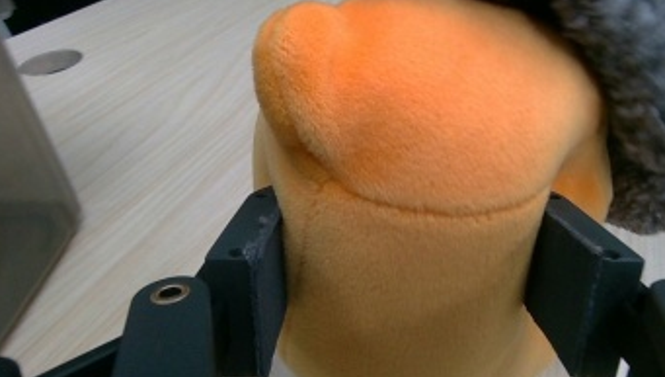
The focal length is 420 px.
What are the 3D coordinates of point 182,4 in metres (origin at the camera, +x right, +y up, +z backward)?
(-0.166, 0.204, -0.482)

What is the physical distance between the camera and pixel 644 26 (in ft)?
0.31

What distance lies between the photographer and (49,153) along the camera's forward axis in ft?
0.70

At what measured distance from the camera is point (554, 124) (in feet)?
0.24

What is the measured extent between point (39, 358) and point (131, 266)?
50 mm

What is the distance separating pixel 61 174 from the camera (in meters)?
0.22

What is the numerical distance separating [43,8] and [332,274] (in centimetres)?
261.5

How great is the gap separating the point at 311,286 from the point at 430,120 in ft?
0.13

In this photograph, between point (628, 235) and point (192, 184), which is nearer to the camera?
point (628, 235)

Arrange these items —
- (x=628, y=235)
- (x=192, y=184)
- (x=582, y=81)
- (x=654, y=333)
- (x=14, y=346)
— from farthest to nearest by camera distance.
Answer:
(x=192, y=184), (x=628, y=235), (x=14, y=346), (x=582, y=81), (x=654, y=333)

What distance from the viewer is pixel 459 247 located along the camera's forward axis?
0.07m

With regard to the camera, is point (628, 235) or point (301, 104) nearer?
point (301, 104)

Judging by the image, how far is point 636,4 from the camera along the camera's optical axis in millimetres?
93

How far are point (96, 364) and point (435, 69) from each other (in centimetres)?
7.2

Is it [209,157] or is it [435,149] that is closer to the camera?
[435,149]

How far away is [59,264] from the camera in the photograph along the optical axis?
8.70 inches

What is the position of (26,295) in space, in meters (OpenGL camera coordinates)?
(-0.141, -0.050, -0.206)

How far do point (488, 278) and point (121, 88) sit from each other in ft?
1.14

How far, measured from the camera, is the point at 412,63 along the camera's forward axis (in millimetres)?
73

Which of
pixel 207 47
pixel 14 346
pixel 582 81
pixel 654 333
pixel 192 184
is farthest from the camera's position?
pixel 207 47

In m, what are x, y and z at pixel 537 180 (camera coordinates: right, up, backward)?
(0.037, 0.001, -0.074)

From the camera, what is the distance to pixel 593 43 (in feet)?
0.31

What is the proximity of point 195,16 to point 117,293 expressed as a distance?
0.34 meters
